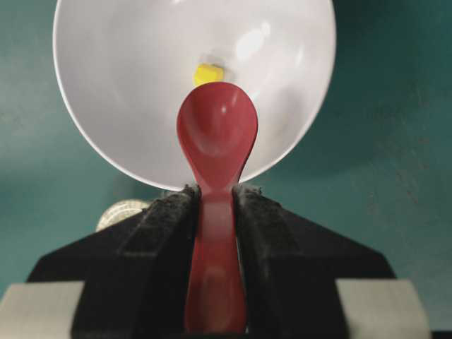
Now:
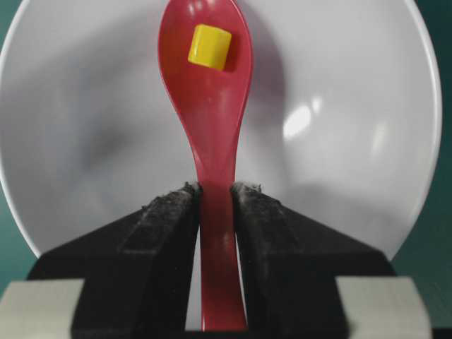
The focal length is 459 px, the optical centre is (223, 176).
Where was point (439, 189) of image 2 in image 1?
[369, 90]
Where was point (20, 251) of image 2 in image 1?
[74, 152]
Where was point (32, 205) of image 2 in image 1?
[84, 108]
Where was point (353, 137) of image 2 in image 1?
[298, 53]
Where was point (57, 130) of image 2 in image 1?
[96, 58]
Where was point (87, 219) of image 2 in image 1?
[120, 119]
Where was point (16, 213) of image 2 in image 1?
[75, 113]
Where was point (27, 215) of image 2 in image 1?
[82, 115]
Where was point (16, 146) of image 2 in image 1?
[71, 69]
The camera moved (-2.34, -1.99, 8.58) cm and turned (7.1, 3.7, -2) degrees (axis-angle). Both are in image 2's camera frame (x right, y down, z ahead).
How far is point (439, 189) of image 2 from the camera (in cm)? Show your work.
In image 1: (369, 90)
Lens distortion: small
Corrected for the turn = (369, 90) rotated by (-7.1, -3.7, 2) degrees = (337, 153)
Disparity in x = 337 - 439 = -102 px
Pixels from centre = 337 - 223 = 114 px
Depth = (focal length × move right - pixels from centre × move ahead) / disparity = (459 × (-2.34) - 114 × 8.58) / (-102) = (-1074.06 - 978.12) / (-102) = -2052.18 / (-102) = 20.1 cm
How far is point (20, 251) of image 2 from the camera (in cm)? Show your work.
In image 1: (74, 152)
Lens distortion: small
Corrected for the turn = (74, 152) rotated by (-7.1, -3.7, 2) degrees = (40, 203)
Disparity in y = 203 - 251 = -48 px
Pixels from centre = 203 - 176 = 27 px
Depth = (focal length × move down - pixels from centre × move ahead) / disparity = (459 × (-1.99) - 27 × 8.58) / (-48) = (-913.41 - 231.66) / (-48) = -1145.07 / (-48) = 23.9 cm
